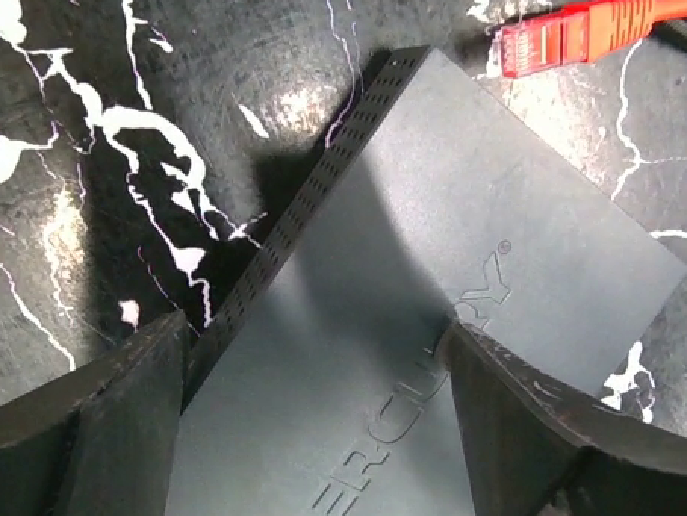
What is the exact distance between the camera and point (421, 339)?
14.8 cm

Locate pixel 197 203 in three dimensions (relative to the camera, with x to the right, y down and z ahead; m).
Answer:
(-0.037, -0.014, 0.151)

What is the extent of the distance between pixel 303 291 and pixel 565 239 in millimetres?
68

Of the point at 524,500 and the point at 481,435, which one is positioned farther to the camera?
the point at 481,435

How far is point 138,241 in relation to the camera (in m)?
0.149

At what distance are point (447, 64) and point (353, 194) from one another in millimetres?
35

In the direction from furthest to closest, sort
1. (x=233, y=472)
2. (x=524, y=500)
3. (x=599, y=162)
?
(x=599, y=162), (x=233, y=472), (x=524, y=500)

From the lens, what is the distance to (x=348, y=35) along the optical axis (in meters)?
0.148

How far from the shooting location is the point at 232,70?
14.4 centimetres

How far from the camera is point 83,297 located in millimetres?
150

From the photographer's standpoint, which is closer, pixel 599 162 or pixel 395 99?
pixel 395 99

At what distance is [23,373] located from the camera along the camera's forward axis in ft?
0.497

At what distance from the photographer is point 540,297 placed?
15.4 cm

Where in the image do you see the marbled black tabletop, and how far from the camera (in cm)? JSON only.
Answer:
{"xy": [29, 118], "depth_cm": 13.6}

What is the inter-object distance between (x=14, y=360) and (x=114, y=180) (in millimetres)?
54

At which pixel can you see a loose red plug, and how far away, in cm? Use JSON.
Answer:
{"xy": [557, 32], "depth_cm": 14.0}

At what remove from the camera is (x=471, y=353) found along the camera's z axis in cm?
12.8

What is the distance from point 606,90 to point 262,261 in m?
0.110

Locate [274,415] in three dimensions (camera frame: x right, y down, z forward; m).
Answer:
(-0.017, 0.039, 0.144)
